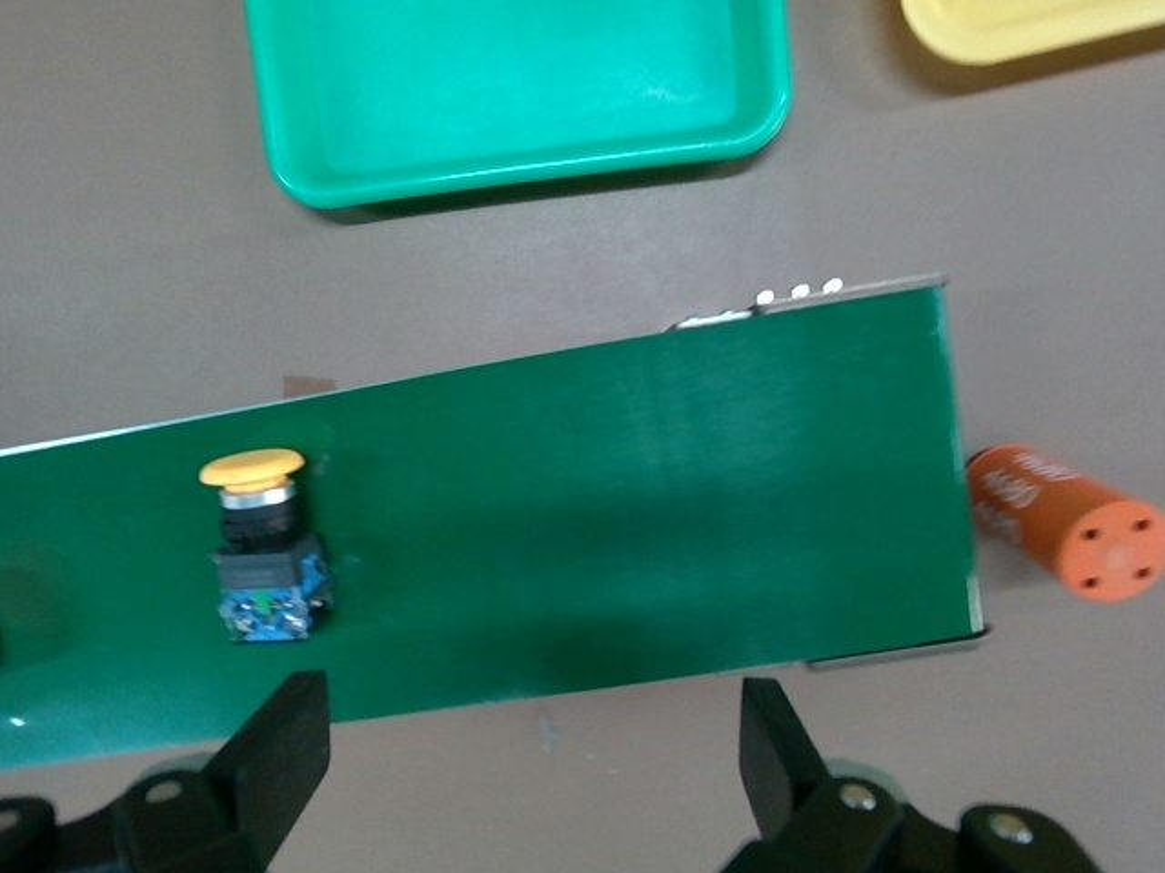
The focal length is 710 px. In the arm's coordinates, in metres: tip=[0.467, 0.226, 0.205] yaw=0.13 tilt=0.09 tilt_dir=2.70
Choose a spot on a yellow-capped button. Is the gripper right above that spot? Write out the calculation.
Yellow-capped button: pixel (248, 471)
Spot straight below the gripper: (583, 555)
Offset right in the image ~ -0.134 m
Offset up in the image ~ 0.041 m
Image right, in the arm's axes = (cos(yaw), sin(yaw)) = (cos(0.13), sin(0.13)) = (0.992, 0.130)
Image up, in the arm's axes = (-sin(yaw), cos(yaw)) = (-0.130, 0.992)
Move = offset right * image right + offset up * image up = -0.134 * (0.992, 0.130) + 0.041 * (-0.130, 0.992) = (-0.138, 0.023) m
Goal = tip + move = (0.467, 0.226) + (-0.138, 0.023) = (0.329, 0.249) m
Distance to move = sqrt((-0.138)**2 + 0.023**2) = 0.140 m
Lined up (within 0.02 m)? 0.140 >= 0.02, so no
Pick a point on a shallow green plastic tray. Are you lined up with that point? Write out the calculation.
Shallow green plastic tray: pixel (390, 99)
Spot straight below the gripper: (583, 555)
Offset right in the image ~ -0.098 m
Offset up in the image ~ 0.222 m
Image right, in the arm's axes = (cos(yaw), sin(yaw)) = (cos(0.13), sin(0.13)) = (0.992, 0.130)
Image up, in the arm's axes = (-sin(yaw), cos(yaw)) = (-0.130, 0.992)
Move = offset right * image right + offset up * image up = -0.098 * (0.992, 0.130) + 0.222 * (-0.130, 0.992) = (-0.126, 0.207) m
Goal = tip + move = (0.467, 0.226) + (-0.126, 0.207) = (0.341, 0.433) m
Distance to move = sqrt((-0.126)**2 + 0.207**2) = 0.242 m
Lined up (within 0.02 m)? 0.242 >= 0.02, so no
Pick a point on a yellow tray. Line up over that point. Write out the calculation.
Yellow tray: pixel (965, 31)
Spot straight below the gripper: (583, 555)
Offset right in the image ~ 0.184 m
Offset up in the image ~ 0.239 m
Image right, in the arm's axes = (cos(yaw), sin(yaw)) = (cos(0.13), sin(0.13)) = (0.992, 0.130)
Image up, in the arm's axes = (-sin(yaw), cos(yaw)) = (-0.130, 0.992)
Move = offset right * image right + offset up * image up = 0.184 * (0.992, 0.130) + 0.239 * (-0.130, 0.992) = (0.151, 0.261) m
Goal = tip + move = (0.467, 0.226) + (0.151, 0.261) = (0.618, 0.487) m
Distance to move = sqrt(0.151**2 + 0.261**2) = 0.302 m
Lined up already (within 0.02 m)? 0.302 >= 0.02, so no
